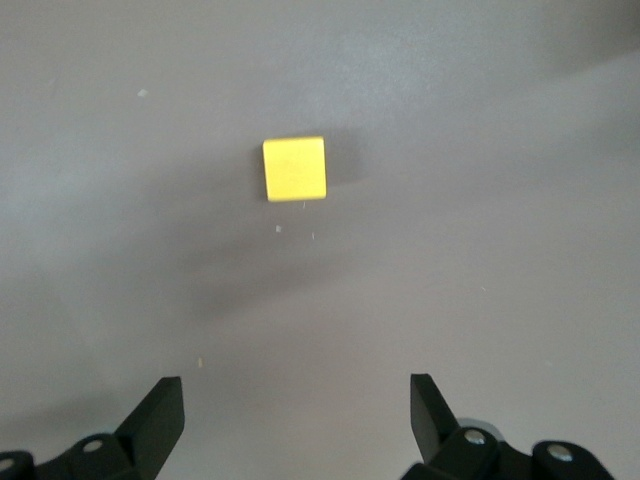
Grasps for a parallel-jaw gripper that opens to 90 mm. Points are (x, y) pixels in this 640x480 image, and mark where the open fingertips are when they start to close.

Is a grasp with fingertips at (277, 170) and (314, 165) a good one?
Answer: No

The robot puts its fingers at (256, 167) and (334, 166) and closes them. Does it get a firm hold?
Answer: Yes

